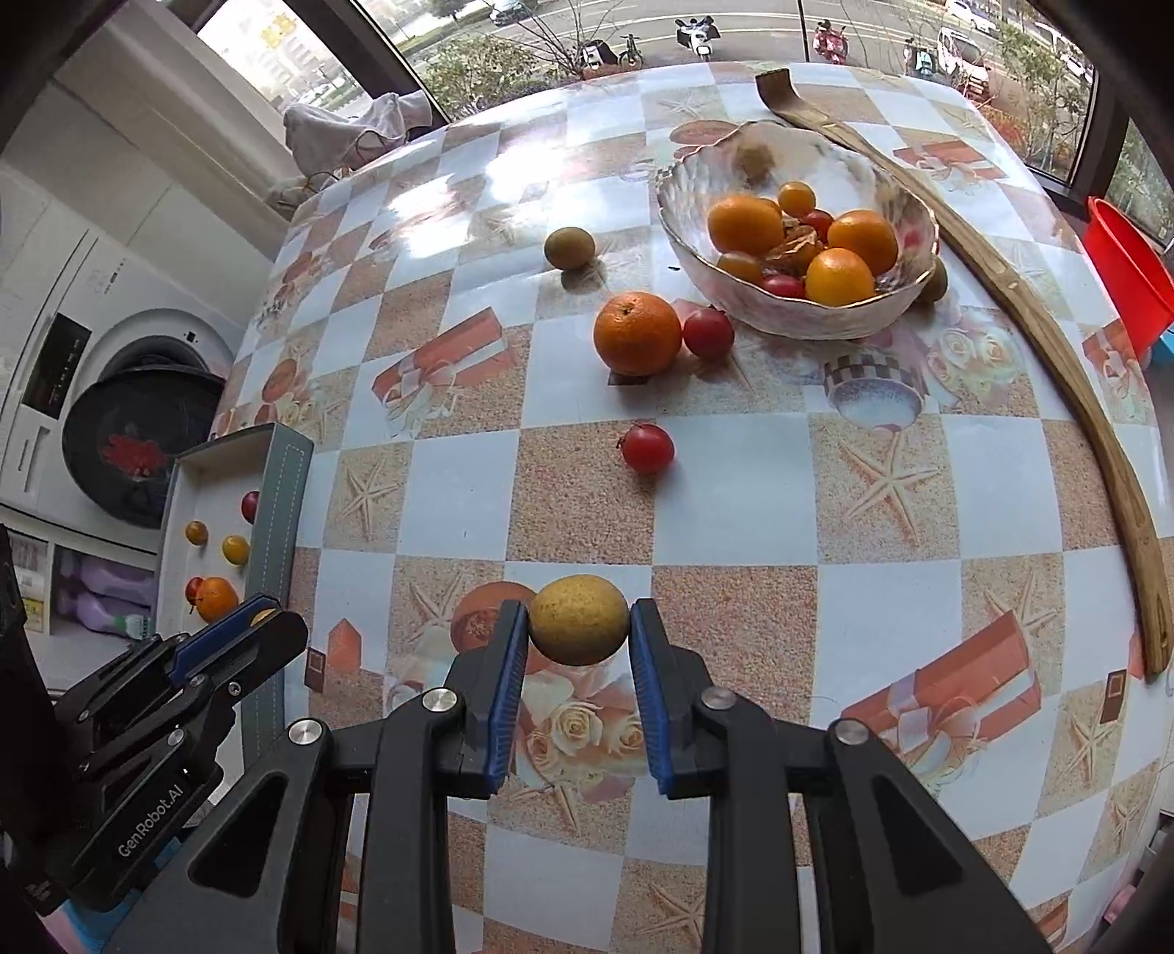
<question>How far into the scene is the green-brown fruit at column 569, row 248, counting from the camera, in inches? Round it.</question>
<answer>Approximately 8 inches.</answer>
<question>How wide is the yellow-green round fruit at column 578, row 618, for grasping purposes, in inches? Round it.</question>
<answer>I'd put it at 1 inch.</answer>
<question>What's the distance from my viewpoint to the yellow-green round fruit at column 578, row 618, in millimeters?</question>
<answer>It's about 110 millimeters away.</answer>
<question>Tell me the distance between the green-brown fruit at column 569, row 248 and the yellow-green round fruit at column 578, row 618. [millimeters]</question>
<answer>My estimate is 195 millimeters.</answer>
